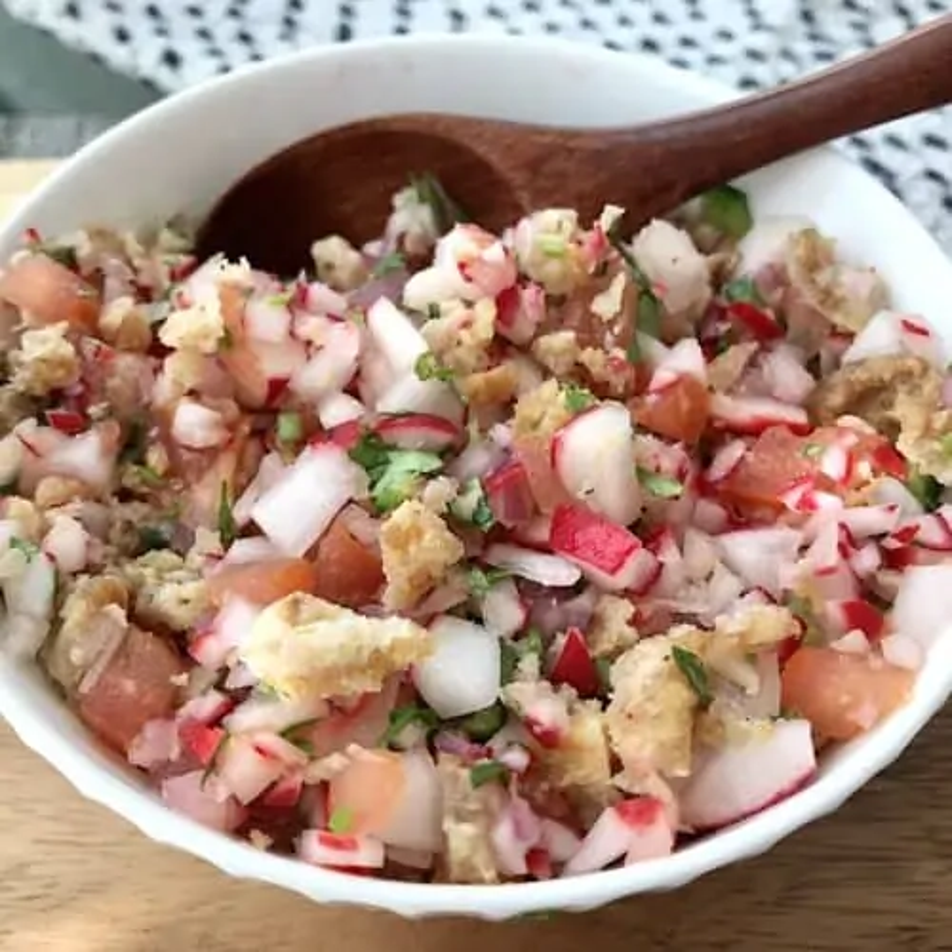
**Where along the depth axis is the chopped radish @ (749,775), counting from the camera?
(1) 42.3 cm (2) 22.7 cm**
1

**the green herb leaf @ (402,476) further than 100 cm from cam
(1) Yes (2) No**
2

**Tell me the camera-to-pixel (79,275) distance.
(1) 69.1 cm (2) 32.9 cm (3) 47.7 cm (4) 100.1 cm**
3

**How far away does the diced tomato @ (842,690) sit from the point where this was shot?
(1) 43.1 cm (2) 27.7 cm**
1

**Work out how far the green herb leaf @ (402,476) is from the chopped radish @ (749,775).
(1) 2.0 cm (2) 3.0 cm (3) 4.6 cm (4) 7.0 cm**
4

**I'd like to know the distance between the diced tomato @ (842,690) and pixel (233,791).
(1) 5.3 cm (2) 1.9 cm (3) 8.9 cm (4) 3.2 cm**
3

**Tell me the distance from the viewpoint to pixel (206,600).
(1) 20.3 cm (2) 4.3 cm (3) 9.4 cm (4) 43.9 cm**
4

